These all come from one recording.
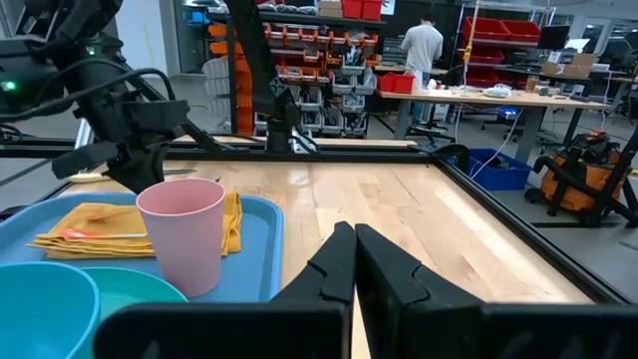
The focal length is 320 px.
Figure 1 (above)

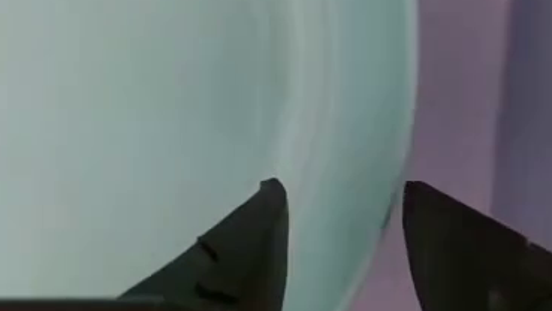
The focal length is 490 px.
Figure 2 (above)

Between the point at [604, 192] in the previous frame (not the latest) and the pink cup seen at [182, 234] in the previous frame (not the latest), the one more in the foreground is the pink cup seen at [182, 234] in the previous frame (not the latest).
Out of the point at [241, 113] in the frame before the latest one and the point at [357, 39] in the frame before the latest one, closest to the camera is the point at [357, 39] in the frame before the latest one.
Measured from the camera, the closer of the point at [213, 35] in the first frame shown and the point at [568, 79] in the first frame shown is the point at [213, 35] in the first frame shown.
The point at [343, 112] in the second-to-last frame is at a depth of 2.29 metres.
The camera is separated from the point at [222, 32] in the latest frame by 0.12 metres.
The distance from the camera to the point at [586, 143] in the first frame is 2.20 metres.
